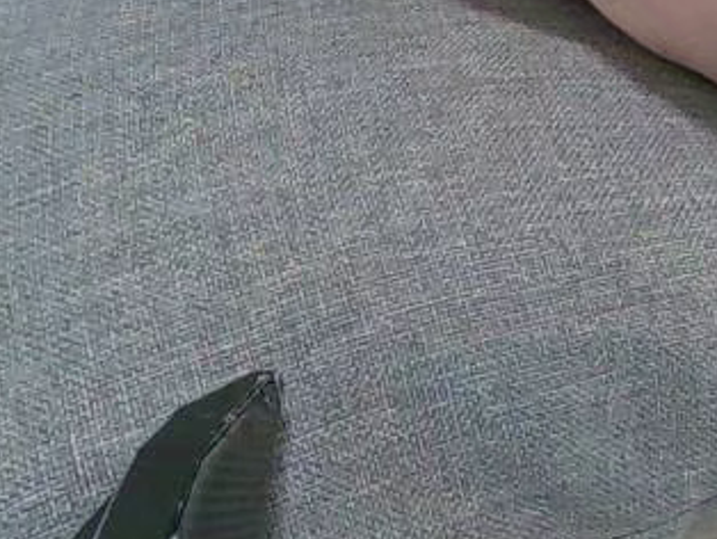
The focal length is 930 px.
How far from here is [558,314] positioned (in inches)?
5.15

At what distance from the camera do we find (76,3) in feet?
0.527

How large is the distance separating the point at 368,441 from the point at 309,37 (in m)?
0.066

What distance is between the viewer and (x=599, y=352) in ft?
0.430

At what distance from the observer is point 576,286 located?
5.20 inches

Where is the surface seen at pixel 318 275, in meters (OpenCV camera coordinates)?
(-0.005, 0.001, 0.129)

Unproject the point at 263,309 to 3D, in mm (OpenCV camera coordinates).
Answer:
(-12, 5, 127)

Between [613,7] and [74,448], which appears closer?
[74,448]

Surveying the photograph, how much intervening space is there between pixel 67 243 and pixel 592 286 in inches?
2.86

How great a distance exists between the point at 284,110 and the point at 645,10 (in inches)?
2.22

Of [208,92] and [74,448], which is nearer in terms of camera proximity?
[74,448]

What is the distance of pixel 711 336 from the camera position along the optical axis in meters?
0.134

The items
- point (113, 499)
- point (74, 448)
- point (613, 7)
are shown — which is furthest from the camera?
point (613, 7)

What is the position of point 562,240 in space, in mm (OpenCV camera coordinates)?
(30, -4, 134)

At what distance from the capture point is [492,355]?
0.421ft

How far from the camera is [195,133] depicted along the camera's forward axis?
0.140 metres

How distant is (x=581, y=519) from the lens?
13.4 centimetres

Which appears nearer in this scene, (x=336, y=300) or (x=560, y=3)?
(x=336, y=300)

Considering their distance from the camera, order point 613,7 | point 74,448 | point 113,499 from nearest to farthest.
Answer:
point 113,499 < point 74,448 < point 613,7

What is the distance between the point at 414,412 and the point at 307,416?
0.047ft

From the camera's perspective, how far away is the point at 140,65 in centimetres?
14.9

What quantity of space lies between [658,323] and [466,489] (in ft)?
0.121

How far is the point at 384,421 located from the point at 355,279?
0.020m
